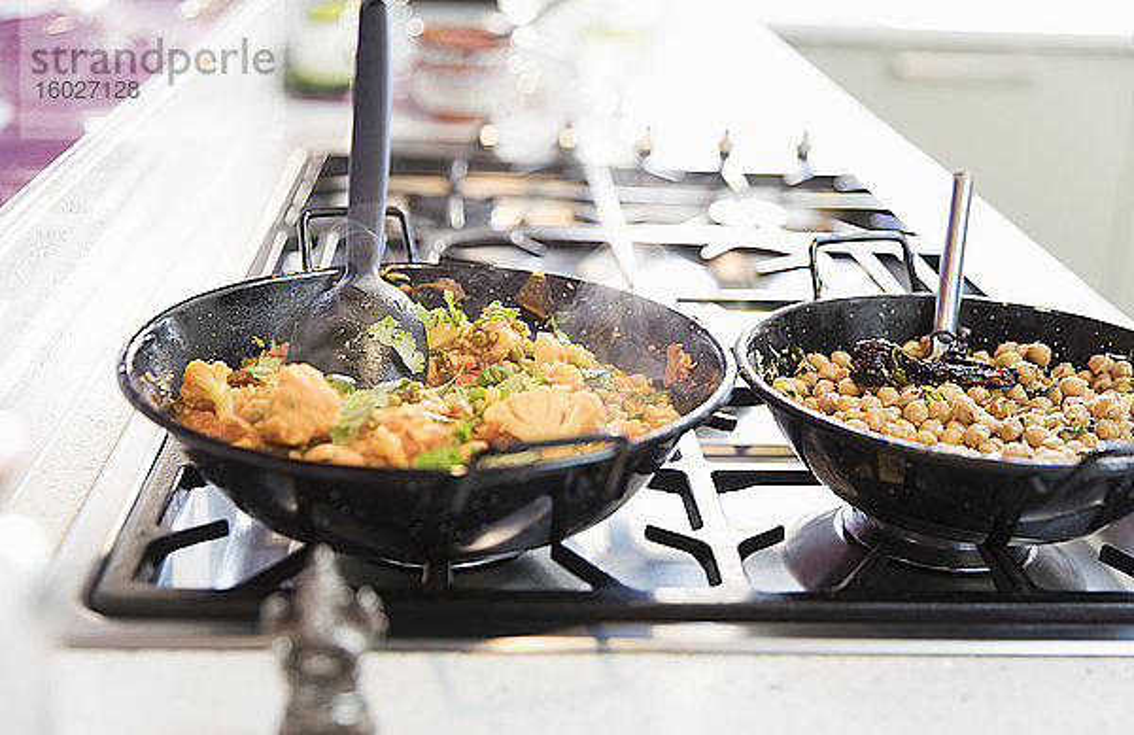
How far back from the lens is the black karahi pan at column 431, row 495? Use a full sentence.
The distance from the camera to the black karahi pan at column 431, row 495 comes out to 822 mm.
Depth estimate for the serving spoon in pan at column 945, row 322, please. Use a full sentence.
Measured from the camera, the serving spoon in pan at column 945, row 322 is 1039 mm away.
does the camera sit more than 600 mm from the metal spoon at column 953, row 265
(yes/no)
Yes
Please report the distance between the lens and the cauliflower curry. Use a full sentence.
From the viewpoint of this photo, the cauliflower curry is 921 mm away.
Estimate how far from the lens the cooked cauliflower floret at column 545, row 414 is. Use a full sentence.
Seen from the camera, the cooked cauliflower floret at column 545, row 414 lies at a depth of 898 mm.
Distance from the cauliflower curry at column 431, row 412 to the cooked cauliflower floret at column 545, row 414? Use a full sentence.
The actual distance between the cooked cauliflower floret at column 545, row 414 and the cauliflower curry at column 431, row 412 is close to 59 mm.
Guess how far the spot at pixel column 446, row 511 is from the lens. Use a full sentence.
From where the picture was taken, the spot at pixel column 446, row 511 is about 830 mm away.
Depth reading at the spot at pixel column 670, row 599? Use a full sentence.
The camera sees the spot at pixel column 670, row 599 at a depth of 868 mm.
